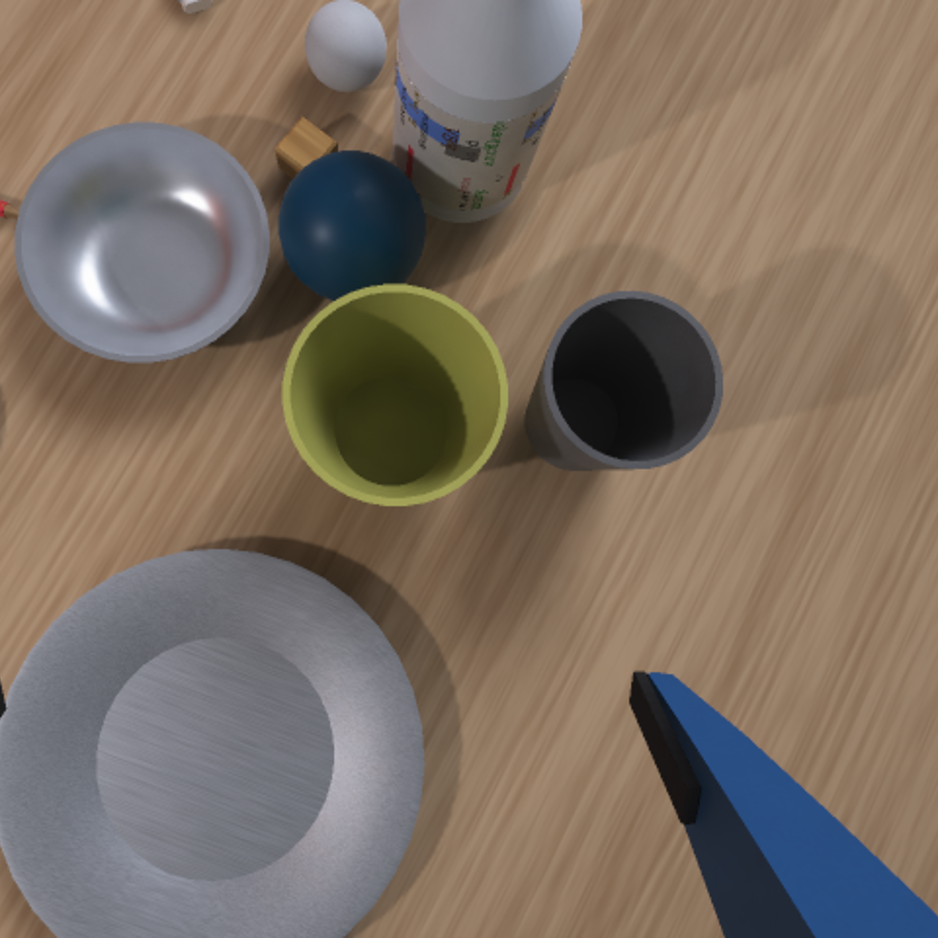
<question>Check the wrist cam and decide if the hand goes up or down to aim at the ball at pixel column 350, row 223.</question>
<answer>In image space, the end effector points at the ball at pixel column 350, row 223 after moving up.</answer>
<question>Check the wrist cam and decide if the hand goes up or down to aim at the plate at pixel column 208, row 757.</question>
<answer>In image space, the end effector points at the plate at pixel column 208, row 757 after moving down.</answer>
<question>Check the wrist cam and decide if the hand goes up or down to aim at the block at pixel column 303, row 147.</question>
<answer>In image space, the end effector points at the block at pixel column 303, row 147 after moving up.</answer>
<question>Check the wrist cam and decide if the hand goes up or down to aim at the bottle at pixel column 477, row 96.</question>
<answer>In image space, the end effector points at the bottle at pixel column 477, row 96 after moving up.</answer>
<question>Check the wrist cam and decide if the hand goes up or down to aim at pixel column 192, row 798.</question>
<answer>In image space, the end effector points at pixel column 192, row 798 after moving down.</answer>
